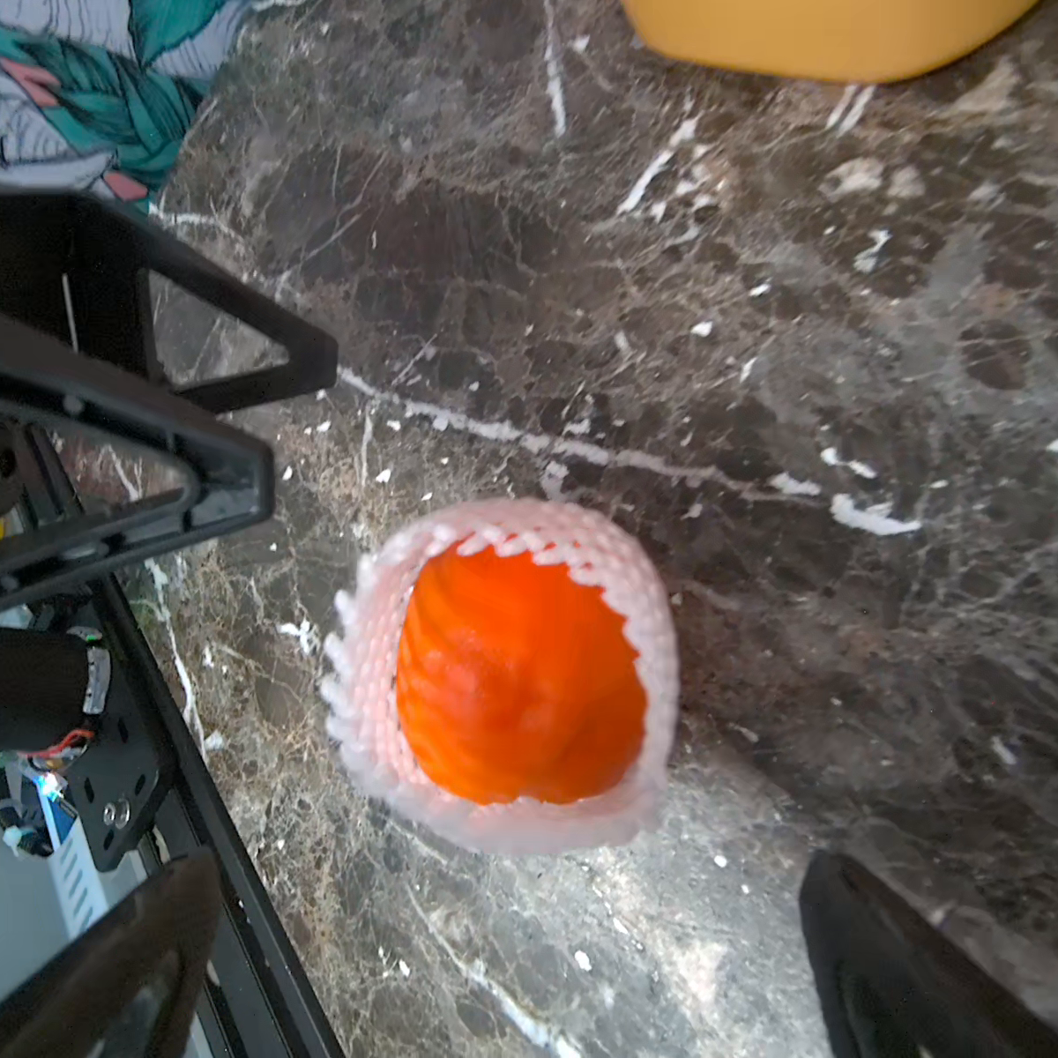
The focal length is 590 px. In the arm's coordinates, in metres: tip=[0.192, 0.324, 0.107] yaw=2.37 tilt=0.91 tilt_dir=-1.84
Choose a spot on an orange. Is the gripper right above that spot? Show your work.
Orange: pixel (521, 699)
Going straight down, the gripper lands at: (682, 821)
Gap right in the image ~ -0.017 m
Gap up in the image ~ 0.029 m
Image right, in the arm's axes = (cos(yaw), sin(yaw)) = (cos(2.37), sin(2.37)) = (-0.717, 0.697)
Image up, in the arm's axes = (-sin(yaw), cos(yaw)) = (-0.697, -0.717)
Move = gap right * image right + gap up * image up = -0.017 * (-0.717, 0.697) + 0.029 * (-0.697, -0.717) = (-0.008, -0.033) m
Target = tip + move = (0.192, 0.324) + (-0.008, -0.033) = (0.184, 0.291) m
Distance to move = sqrt((-0.008)**2 + (-0.033)**2) = 0.034 m
Lined up (within 0.02 m)? 0.034 >= 0.02, so no
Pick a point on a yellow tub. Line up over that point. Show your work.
Yellow tub: pixel (797, 38)
Going straight down, the gripper lands at: (682, 821)
Gap right in the image ~ 0.062 m
Gap up in the image ~ 0.208 m
Image right, in the arm's axes = (cos(yaw), sin(yaw)) = (cos(2.37), sin(2.37)) = (-0.717, 0.697)
Image up, in the arm's axes = (-sin(yaw), cos(yaw)) = (-0.697, -0.717)
Move = gap right * image right + gap up * image up = 0.062 * (-0.717, 0.697) + 0.208 * (-0.697, -0.717) = (-0.189, -0.106) m
Target = tip + move = (0.192, 0.324) + (-0.189, -0.106) = (0.003, 0.218) m
Distance to move = sqrt((-0.189)**2 + (-0.106)**2) = 0.217 m
Lined up to begin with (within 0.02 m)? 0.217 >= 0.02, so no
